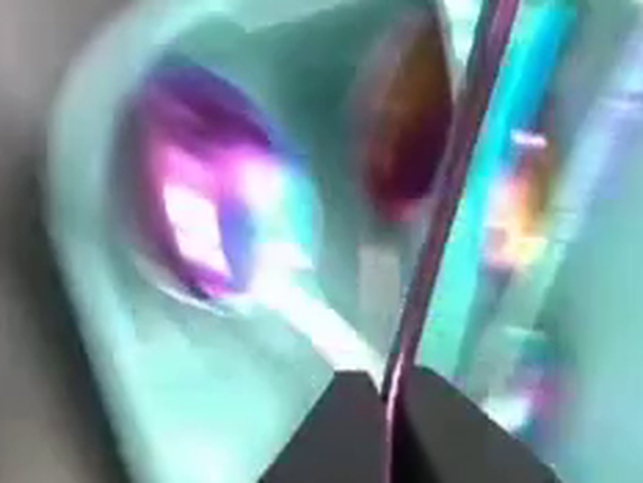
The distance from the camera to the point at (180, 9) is 17.2 cm.
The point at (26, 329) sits 22.7 cm from the camera.
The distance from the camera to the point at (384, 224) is 25.5 cm.
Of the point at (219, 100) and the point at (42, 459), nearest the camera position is the point at (219, 100).
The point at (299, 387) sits 25.0 cm from the camera.
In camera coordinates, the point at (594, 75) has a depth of 23.6 cm.
